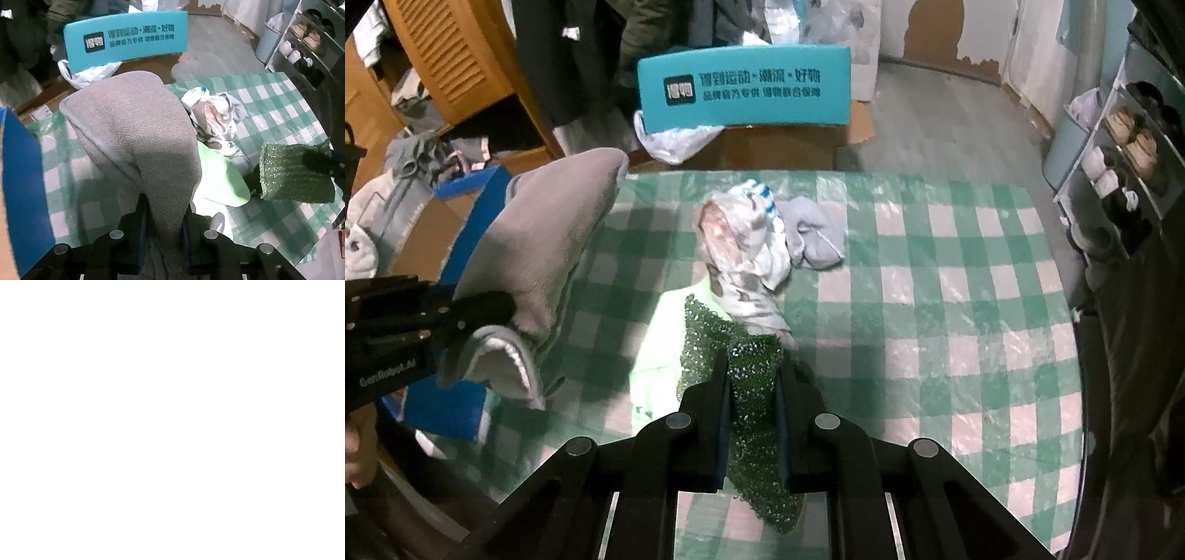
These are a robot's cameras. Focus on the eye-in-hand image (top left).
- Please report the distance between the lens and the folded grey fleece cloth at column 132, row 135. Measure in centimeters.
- 12.5 cm
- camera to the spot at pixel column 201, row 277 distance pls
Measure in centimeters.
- 8.7 cm
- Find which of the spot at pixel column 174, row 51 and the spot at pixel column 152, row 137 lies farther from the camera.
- The spot at pixel column 174, row 51
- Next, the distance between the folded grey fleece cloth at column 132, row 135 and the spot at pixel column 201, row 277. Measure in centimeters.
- 10.4 cm
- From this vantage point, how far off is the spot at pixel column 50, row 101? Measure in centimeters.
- 54.7 cm
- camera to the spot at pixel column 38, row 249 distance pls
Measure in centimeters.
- 13.4 cm
